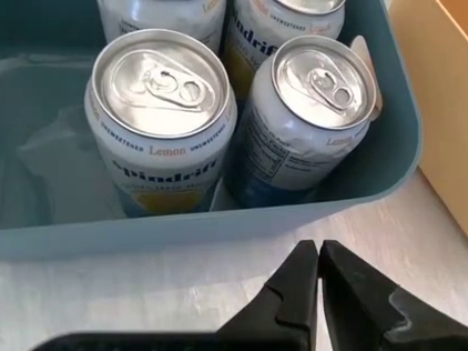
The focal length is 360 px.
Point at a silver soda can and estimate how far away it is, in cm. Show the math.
Location: (160, 99)
Edge pixels: (98, 145), (233, 97)
Size in the image = sqrt((233 - 98)^2 + (145 - 97)^2) = 143 px
True size: about 5.6 cm
Depth = focal length * true size / size in the image = 360 * 5.6 / 143 = 14.1 cm
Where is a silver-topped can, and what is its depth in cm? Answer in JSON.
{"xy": [268, 21], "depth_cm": 19.1}
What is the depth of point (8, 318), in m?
0.212
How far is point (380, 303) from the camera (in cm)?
6.9
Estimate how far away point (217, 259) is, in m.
0.258
